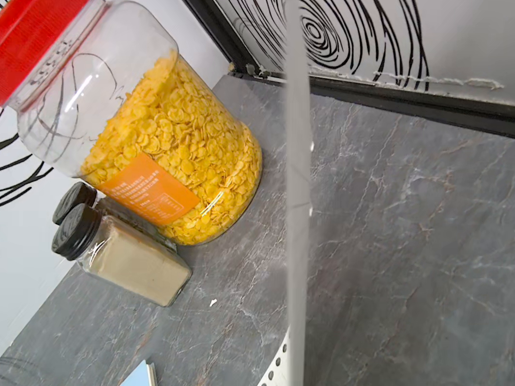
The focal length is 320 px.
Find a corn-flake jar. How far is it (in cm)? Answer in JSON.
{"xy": [77, 59], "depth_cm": 20.9}
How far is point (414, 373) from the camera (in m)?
0.168
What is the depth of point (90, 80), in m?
0.216
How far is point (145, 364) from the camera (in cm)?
29.2
